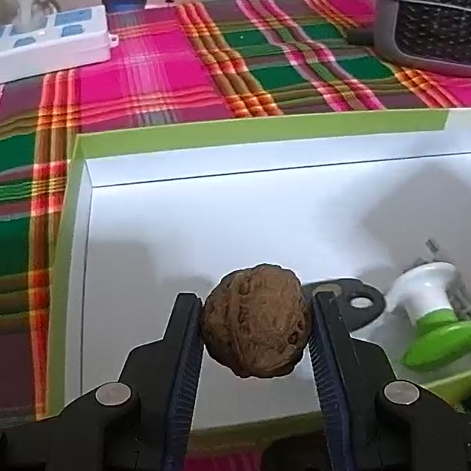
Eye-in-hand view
After a left-right flip of the picture, where would the white power strip sit relative to the grey fan heater: right or left?
A) right
B) left
Answer: A) right
With the gripper at the image centre, which of its sides is more likely to bump the grey fan heater, left or right?
A) left
B) right
Answer: B) right
Wedging a spacer between the white power strip and the brown walnut, should it be placed just left or right of the brown walnut in the image?
A) left
B) right
Answer: A) left
Suppose the grey fan heater and the brown walnut traded containers that were each made to measure. Which would end up with spare room, the brown walnut or the grey fan heater?
A) the grey fan heater
B) the brown walnut
Answer: B) the brown walnut
With two side-by-side cameras at this spot, which would have the smaller pixel offset between views: the brown walnut or the grey fan heater?
A) the grey fan heater
B) the brown walnut
Answer: A) the grey fan heater
